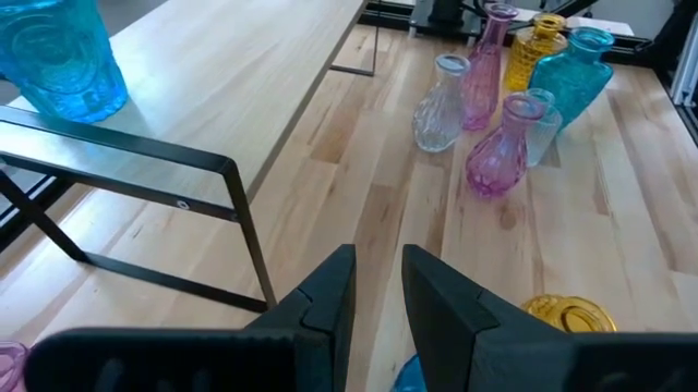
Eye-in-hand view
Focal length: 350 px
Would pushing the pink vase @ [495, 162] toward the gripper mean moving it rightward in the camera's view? No
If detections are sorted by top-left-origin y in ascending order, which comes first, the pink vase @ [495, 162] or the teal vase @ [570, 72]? The teal vase
